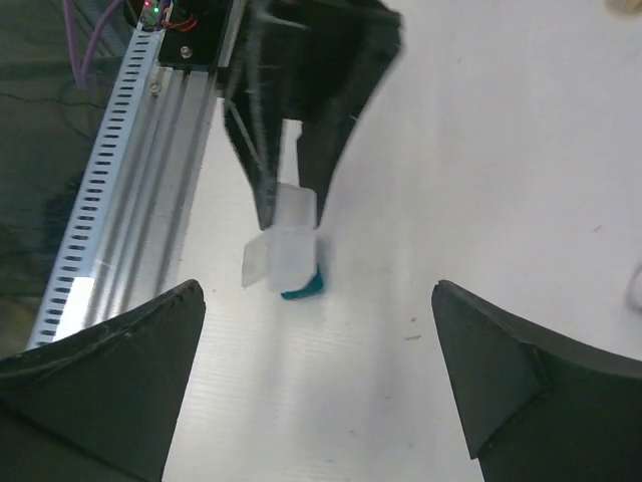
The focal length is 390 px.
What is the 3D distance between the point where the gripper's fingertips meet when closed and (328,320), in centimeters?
22.2

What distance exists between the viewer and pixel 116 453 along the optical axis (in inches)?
3.42

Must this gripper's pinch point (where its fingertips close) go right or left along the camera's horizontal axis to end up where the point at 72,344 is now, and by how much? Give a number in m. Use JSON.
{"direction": "left", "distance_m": 0.054}

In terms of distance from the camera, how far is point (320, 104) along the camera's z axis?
9.02 inches

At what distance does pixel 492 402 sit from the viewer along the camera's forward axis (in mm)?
100

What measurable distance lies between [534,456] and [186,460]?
0.330m

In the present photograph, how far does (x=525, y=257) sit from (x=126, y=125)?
0.448 meters

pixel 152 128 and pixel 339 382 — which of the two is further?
pixel 152 128

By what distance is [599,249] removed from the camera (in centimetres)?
37.7

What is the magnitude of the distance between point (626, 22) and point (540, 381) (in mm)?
575

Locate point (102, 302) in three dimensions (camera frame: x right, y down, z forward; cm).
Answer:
(-21.4, 5.7, 37.8)

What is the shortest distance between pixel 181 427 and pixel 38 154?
2.979 feet

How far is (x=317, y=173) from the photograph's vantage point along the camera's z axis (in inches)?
9.20

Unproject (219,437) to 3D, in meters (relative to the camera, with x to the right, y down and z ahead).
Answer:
(-0.090, 0.168, 0.337)

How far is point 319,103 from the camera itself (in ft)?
0.756

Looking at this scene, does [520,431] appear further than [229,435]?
No

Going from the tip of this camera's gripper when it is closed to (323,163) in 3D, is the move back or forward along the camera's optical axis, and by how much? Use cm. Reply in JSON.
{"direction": "forward", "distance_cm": 7.8}

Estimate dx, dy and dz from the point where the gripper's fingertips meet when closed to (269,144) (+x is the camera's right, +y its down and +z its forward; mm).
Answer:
(-27, -72, 62)

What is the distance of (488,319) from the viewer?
0.339 ft

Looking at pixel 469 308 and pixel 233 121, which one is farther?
pixel 233 121

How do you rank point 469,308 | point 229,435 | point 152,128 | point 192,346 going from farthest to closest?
point 152,128, point 229,435, point 192,346, point 469,308

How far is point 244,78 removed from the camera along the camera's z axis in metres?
0.211

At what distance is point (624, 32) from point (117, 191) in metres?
0.606

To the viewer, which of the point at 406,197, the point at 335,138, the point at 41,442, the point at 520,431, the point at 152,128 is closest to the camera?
the point at 41,442

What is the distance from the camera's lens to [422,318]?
36.2 centimetres

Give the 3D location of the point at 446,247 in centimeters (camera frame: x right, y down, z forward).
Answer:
(12.2, 0.4, 38.2)

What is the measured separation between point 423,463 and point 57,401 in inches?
12.99
